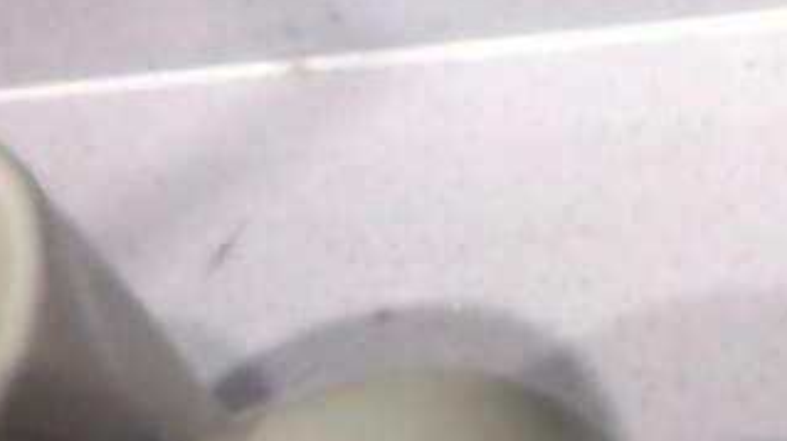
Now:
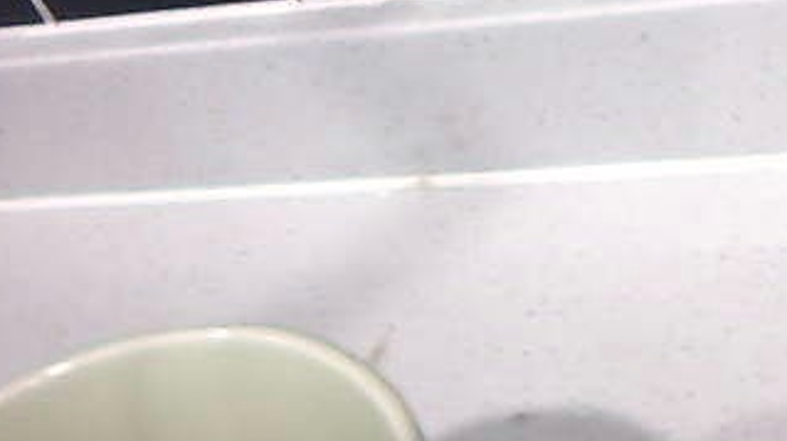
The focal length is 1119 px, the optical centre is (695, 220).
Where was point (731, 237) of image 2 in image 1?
[647, 110]
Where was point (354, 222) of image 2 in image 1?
[216, 113]
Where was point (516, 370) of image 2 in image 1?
[383, 263]
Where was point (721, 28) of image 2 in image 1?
out of view
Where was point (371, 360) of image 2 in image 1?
[215, 259]
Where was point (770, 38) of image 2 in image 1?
out of view
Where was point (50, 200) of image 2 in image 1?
out of view
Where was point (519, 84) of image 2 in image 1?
out of view
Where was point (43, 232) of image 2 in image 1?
out of view
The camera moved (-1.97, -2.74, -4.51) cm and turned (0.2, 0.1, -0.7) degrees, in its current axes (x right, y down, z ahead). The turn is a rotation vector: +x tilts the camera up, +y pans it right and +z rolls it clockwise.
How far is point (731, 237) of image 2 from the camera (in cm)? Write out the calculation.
Match in image 1: (647, 110)
Lens distortion: small
With the camera's turn undone = (647, 110) rotated by (-0.2, -0.1, 0.7) degrees = (646, 113)
Parallax in y = 113 - 237 = -124 px
Pixels from centre = 113 - 220 = -107 px
Depth = (focal length * move down - pixels from centre * move ahead) / parallax = (1119 * (-2.74) - (-107) * (-4.51)) / (-124) = (-3066.06 - 482.57) / (-124) = -3548.63 / (-124) = 28.6 cm
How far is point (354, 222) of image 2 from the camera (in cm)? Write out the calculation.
Match in image 1: (216, 113)
Lens distortion: small
With the camera's turn undone = (216, 113) rotated by (-0.2, -0.1, 0.7) degrees = (215, 111)
Parallax in x = 215 - 354 = -139 px
Pixels from centre = 215 - 695 = -480 px
Depth = (focal length * move right - pixels from centre * move ahead) / parallax = (1119 * (-1.97) - (-480) * (-4.51)) / (-139) = (-2204.43 - 2164.8) / (-139) = -4369.23 / (-139) = 31.4 cm
